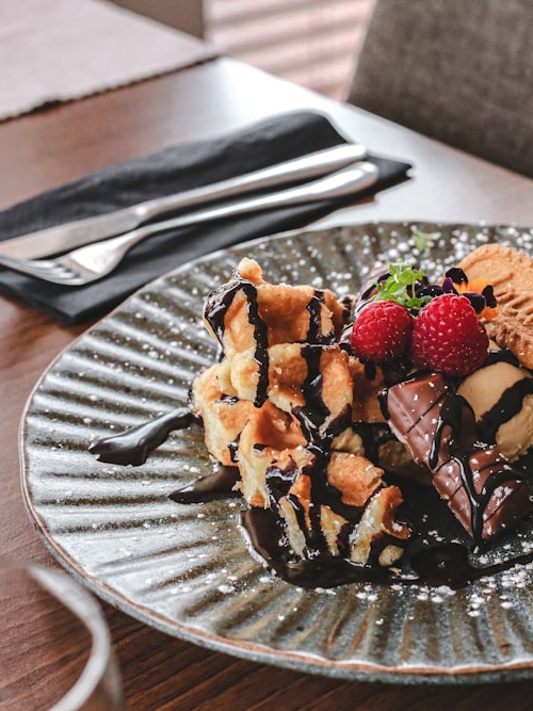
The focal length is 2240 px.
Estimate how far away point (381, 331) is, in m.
0.781
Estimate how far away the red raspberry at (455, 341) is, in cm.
77.7
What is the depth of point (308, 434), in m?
0.773
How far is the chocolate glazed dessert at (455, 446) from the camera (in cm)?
76.2
